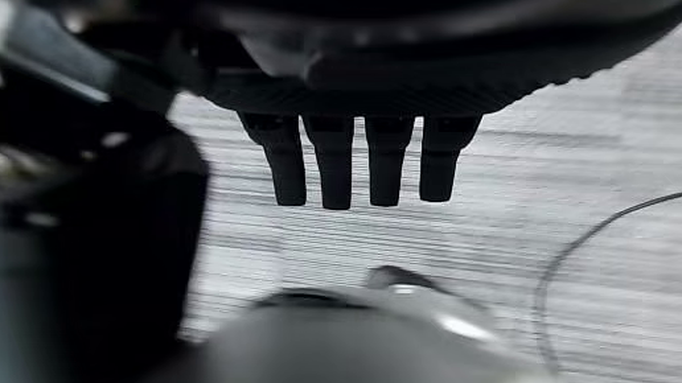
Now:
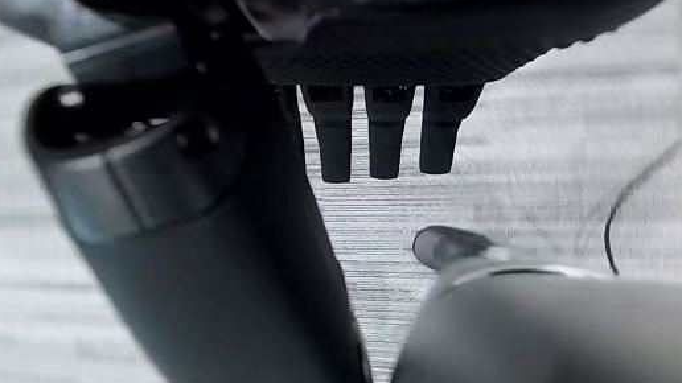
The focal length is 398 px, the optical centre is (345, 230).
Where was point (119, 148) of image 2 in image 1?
moved
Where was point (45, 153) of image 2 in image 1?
on the gripper
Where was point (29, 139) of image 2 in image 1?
on the gripper
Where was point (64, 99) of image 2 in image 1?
on the gripper
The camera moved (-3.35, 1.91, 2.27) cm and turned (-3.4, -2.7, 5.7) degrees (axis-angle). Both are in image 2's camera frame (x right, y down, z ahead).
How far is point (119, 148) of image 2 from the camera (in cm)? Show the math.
Same point in image 1: it moved, so can't triangulate
Estimated depth ≈ 5.6 cm
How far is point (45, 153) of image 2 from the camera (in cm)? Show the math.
Same point in image 1: it moves with the camera, so can't triangulate
Estimated depth ≈ 5.8 cm
